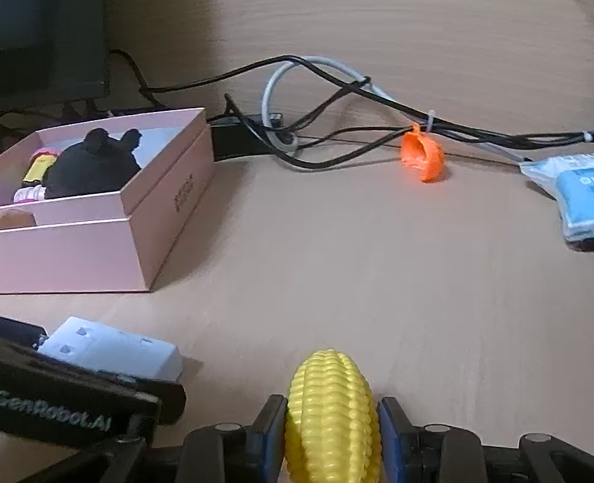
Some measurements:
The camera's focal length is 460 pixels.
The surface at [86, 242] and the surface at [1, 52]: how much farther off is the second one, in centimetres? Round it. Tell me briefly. The surface at [1, 52] is 18 centimetres farther back.
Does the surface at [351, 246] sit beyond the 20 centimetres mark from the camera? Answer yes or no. yes
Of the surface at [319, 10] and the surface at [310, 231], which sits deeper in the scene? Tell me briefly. My answer is the surface at [319, 10].
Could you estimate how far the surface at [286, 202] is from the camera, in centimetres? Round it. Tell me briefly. It's roughly 38 centimetres from the lens.
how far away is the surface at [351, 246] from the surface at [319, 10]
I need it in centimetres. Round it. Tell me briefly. Roughly 28 centimetres.
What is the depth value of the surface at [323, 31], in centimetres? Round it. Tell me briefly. Looks like 46 centimetres.
